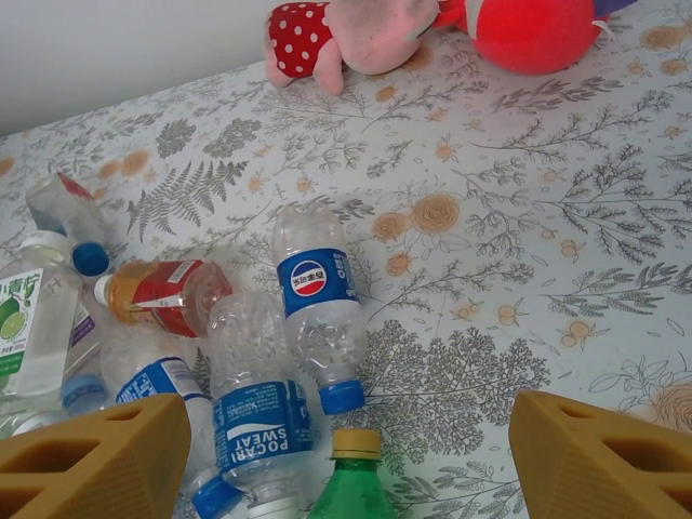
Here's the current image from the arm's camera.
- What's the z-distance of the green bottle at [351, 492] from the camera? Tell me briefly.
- Somewhere near 24.0 cm.
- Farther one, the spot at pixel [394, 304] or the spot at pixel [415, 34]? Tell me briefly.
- Probably the spot at pixel [415, 34].
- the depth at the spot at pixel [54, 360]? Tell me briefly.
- 34.5 cm or so.
